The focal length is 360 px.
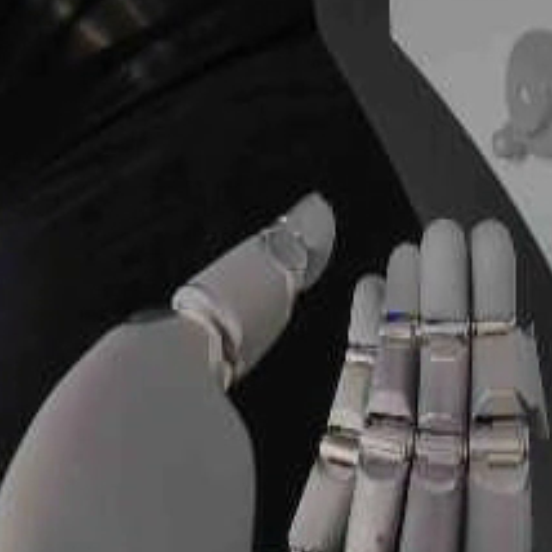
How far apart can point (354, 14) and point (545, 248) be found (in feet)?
1.34

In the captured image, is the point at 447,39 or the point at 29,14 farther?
the point at 29,14

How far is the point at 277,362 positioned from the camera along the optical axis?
2.382ft

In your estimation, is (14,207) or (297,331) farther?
(14,207)

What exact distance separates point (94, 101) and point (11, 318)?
714 millimetres

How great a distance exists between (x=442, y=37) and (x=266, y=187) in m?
0.71

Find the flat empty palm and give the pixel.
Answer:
(408,442)

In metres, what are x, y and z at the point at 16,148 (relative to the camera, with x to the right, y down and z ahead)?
(-1.063, -0.474, 1.226)

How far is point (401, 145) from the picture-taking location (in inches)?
18.41

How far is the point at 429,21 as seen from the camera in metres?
0.29

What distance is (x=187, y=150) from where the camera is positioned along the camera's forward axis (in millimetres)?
1103

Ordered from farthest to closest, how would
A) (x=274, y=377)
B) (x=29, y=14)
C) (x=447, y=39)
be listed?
(x=29, y=14)
(x=274, y=377)
(x=447, y=39)

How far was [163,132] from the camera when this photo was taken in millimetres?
1177

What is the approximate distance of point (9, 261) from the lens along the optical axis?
43.27 inches

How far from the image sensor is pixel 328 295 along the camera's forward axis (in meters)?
0.75

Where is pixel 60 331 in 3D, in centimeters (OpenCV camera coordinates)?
(-61.3, 10.5, 88.9)

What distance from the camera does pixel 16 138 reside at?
1202mm

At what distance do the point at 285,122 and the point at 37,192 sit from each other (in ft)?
3.26
